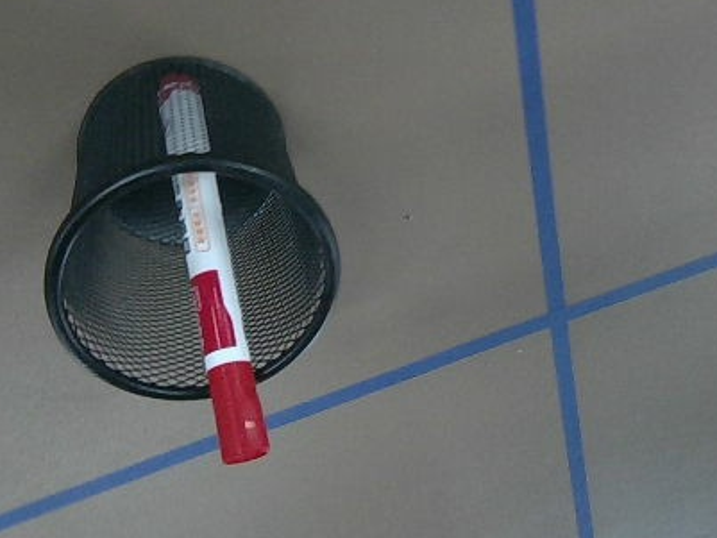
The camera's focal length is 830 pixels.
What's the spatial distance between the red pen at column 208, row 302 and point column 555, row 292? Answer in cm. Don't use digits.
twenty-four centimetres

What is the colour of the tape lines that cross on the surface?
The tape lines are blue.

For point column 342, row 490 and point column 24, row 118, which is farther from the camera?
point column 342, row 490

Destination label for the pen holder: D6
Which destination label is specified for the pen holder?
The specified destination label is D6.

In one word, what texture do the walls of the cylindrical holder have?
Mesh

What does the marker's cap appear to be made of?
It appears to be plastic.

Less than 90 centimetres between the lens and point column 639, row 315? (Y/N)
Y

Estimate the distance from the camera to the red pen at column 208, row 302. Answer in cm. Don't use digits.
twenty-five centimetres

